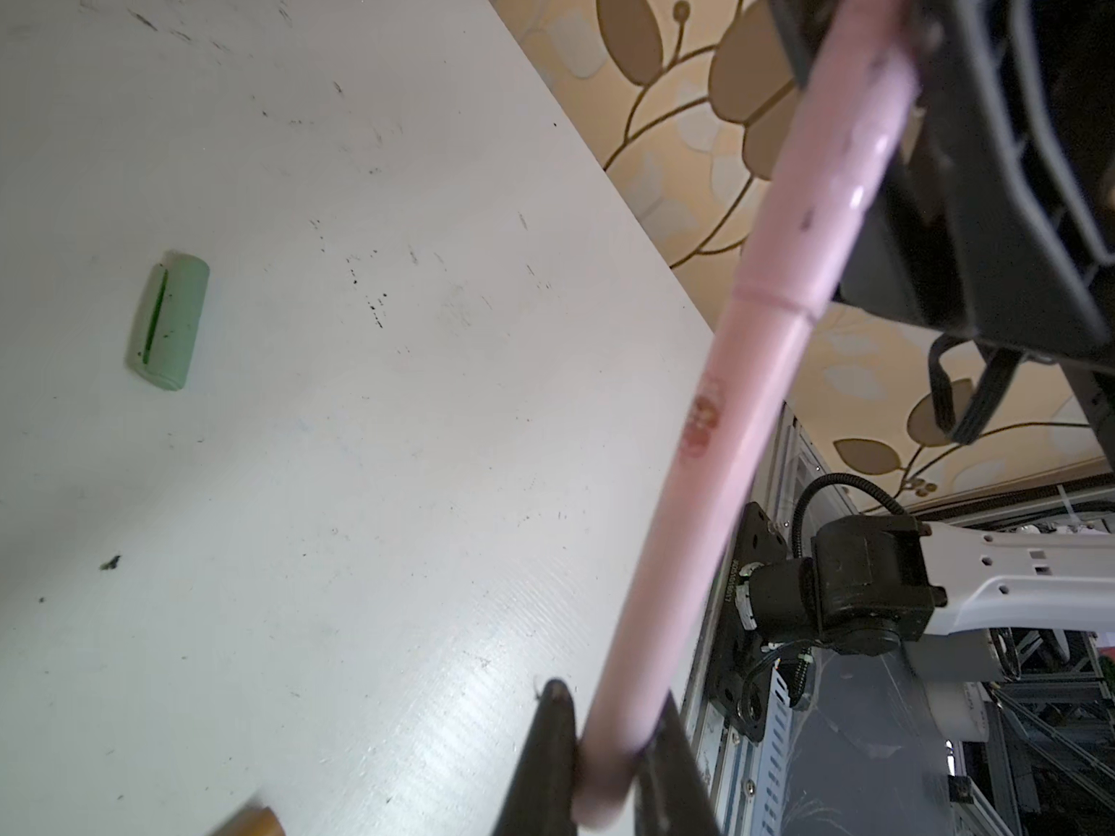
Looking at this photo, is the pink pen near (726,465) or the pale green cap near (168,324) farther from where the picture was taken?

The pale green cap

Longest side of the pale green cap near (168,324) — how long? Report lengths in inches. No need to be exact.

2 inches

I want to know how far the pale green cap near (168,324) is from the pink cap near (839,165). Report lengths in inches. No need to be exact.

10 inches

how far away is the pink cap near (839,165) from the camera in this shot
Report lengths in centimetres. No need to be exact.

6 centimetres

